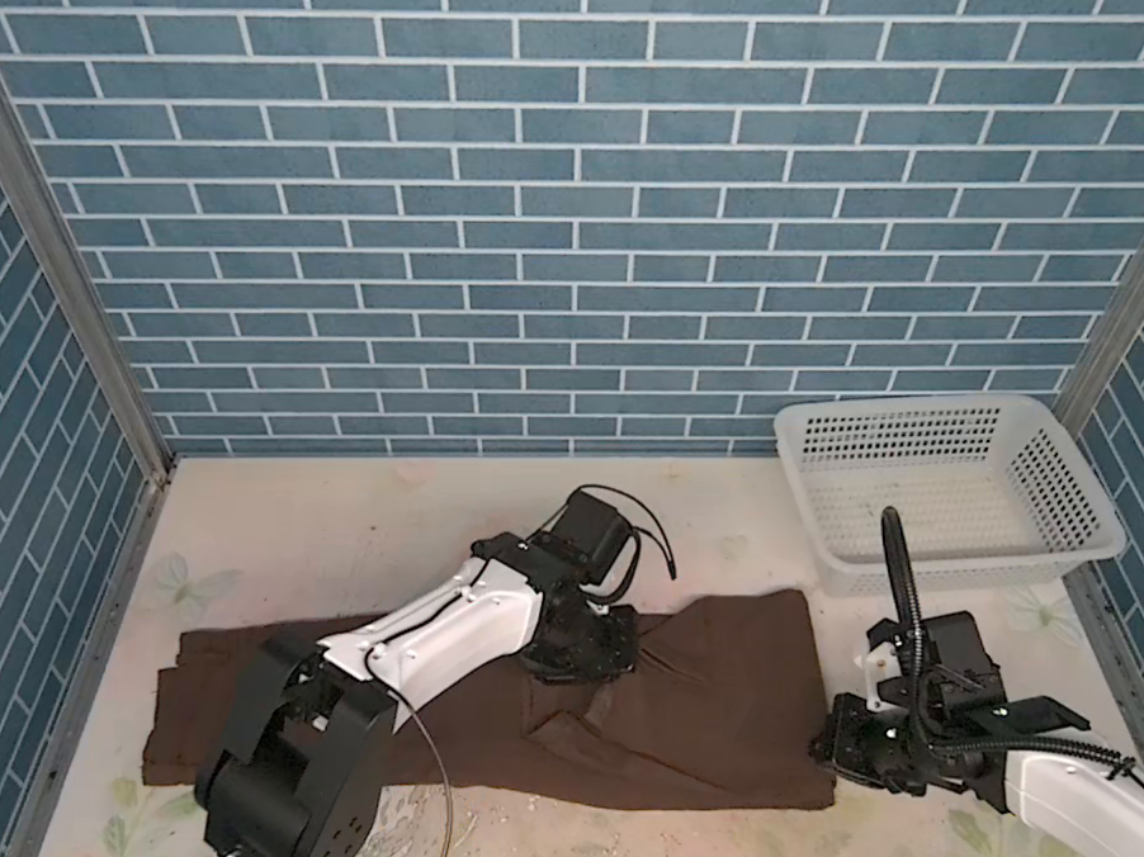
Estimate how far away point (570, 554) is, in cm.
77.0
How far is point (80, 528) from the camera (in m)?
1.10
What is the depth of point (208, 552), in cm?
113.6
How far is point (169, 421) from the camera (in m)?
1.24
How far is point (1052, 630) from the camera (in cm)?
107.3
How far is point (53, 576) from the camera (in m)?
1.03
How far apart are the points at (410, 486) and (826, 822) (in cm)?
64.7
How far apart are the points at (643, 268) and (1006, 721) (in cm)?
63.1
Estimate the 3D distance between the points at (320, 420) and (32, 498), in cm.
36.0
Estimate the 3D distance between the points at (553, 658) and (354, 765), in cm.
32.7
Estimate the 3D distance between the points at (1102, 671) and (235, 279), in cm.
107.1
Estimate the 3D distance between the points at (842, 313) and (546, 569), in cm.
58.9
